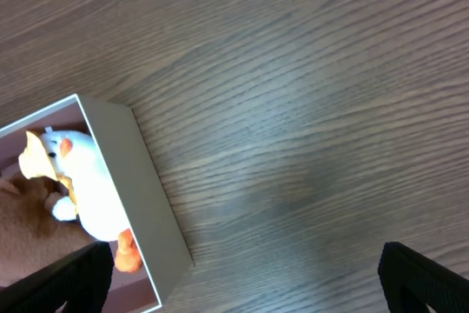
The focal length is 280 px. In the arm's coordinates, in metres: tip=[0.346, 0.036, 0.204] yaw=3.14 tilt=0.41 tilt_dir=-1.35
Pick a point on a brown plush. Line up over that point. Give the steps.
Brown plush: pixel (19, 239)
Where the gripper would land: (261, 182)
Offset right in the image ≈ -0.223 m
Offset up in the image ≈ -0.049 m
Image right, in the arm's axes = (cos(yaw), sin(yaw)) = (cos(3.14), sin(3.14)) = (-1.000, 0.002)
Image up, in the arm's axes = (-sin(yaw), cos(yaw)) = (-0.002, -1.000)
Move = offset right * image right + offset up * image up = -0.223 * (-1.000, 0.002) + (-0.049) * (-0.002, -1.000) = (0.223, 0.049) m
Goal = tip + move = (0.346, 0.036) + (0.223, 0.049) = (0.569, 0.085) m
Distance to move = sqrt(0.223^2 + 0.049^2) = 0.228 m
Lined up before moving (within 0.02 m)? 0.228 >= 0.02, so no
